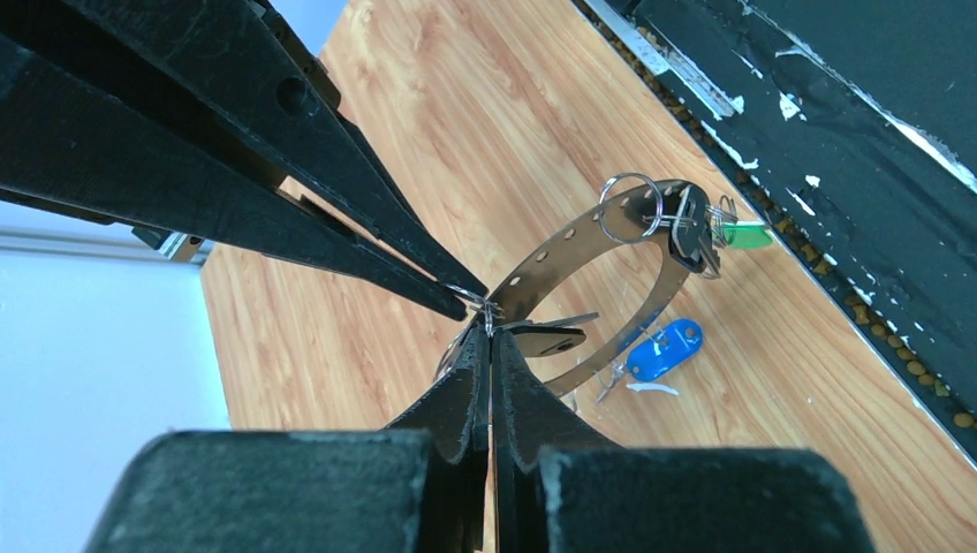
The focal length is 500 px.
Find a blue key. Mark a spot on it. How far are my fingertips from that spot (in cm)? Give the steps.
Where the fingertips would meet: at (492, 339), depth ~ 14.9 cm
Blue key: at (673, 345), depth ~ 29.2 cm
Ahead = object depth - fingertip depth = 29.2 - 14.9 = 14.3 cm
Right of the fingertips ~ 10.5 cm
Down from the fingertips ~ 2.0 cm
Total distance = sqrt(ahead**2 + right**2 + down**2) = sqrt(14.3**2 + 10.5**2 + 2.0**2) = 17.9 cm
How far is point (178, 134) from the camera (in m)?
0.097
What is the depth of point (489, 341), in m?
0.132
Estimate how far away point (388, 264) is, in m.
0.136
